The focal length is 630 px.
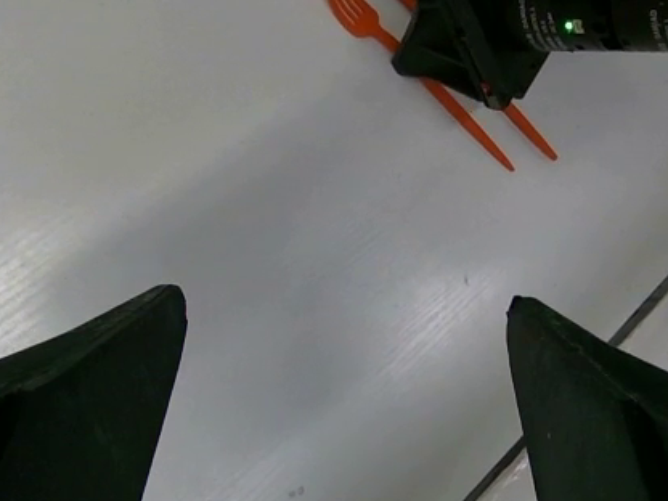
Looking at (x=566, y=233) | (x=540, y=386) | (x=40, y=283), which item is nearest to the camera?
(x=540, y=386)

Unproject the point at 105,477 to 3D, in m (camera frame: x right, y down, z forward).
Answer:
(-0.039, 0.039, 0.111)

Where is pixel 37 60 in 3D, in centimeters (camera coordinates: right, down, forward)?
(-14.9, -9.6, 32.1)

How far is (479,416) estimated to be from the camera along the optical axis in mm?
406

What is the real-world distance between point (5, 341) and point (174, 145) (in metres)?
0.128

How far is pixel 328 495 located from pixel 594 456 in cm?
30.3

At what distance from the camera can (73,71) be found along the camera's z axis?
0.327 meters

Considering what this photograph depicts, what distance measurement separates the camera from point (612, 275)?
45.0cm

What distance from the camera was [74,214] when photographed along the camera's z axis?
1.068 feet

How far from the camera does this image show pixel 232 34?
1.169 ft

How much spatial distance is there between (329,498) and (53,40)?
0.290 metres

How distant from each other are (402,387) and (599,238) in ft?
0.612

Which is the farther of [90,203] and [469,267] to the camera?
[469,267]

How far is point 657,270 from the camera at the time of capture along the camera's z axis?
46.6 centimetres

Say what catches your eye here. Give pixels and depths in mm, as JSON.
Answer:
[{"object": "fork", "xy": [349, 4], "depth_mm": 381}, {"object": "knife", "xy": [529, 132], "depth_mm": 424}]

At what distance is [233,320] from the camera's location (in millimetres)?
352

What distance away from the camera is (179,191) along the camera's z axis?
34.4cm

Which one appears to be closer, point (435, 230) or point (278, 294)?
point (278, 294)
